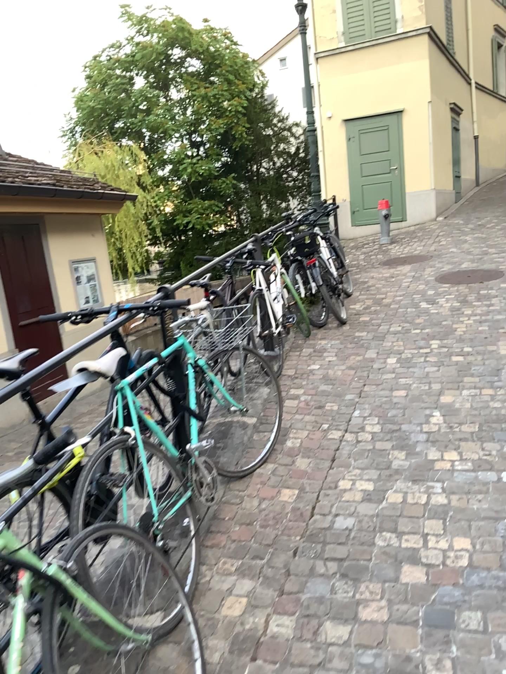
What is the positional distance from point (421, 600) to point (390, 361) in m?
2.49

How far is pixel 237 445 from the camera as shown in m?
3.17

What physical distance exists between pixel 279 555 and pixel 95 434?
0.92 metres

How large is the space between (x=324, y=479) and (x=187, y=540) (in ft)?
2.56

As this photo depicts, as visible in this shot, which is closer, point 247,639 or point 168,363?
point 247,639

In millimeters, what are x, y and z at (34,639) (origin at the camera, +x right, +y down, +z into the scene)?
(-678, 942, 1736)

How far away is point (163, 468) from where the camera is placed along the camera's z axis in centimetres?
218

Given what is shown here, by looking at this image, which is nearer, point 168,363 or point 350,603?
point 350,603

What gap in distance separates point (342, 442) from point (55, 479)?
1.75 m

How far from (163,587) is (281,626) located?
465 mm

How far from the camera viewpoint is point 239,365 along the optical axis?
119 inches

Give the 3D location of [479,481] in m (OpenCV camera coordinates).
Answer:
(1.04, 0.68, 2.59)

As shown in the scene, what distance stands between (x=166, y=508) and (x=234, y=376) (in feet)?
3.65

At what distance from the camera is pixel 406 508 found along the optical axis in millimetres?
2457

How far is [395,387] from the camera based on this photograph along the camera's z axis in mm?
3789

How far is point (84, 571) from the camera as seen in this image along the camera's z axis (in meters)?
1.71

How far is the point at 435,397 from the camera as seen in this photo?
3.55 m

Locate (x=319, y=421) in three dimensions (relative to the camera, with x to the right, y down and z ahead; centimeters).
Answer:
(40, 53, 343)

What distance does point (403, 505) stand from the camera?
248cm

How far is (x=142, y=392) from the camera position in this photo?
2.31m
